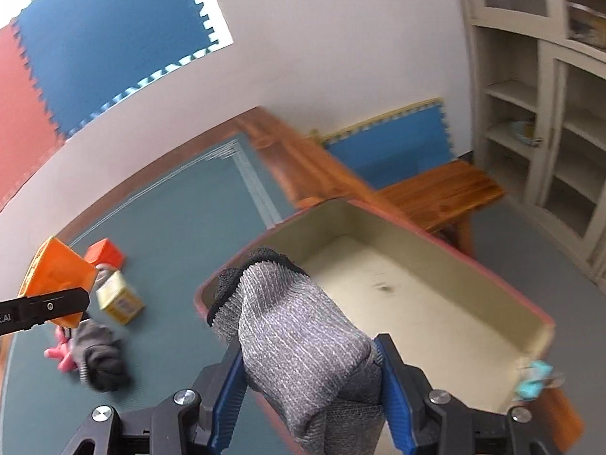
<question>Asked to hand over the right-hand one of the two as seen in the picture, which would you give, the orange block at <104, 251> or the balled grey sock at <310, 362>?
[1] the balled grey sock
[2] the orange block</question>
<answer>1</answer>
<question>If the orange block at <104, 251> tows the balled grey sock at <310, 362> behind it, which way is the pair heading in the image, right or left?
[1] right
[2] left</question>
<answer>2</answer>
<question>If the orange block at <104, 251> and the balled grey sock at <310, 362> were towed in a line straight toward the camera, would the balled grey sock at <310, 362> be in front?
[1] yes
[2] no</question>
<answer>1</answer>
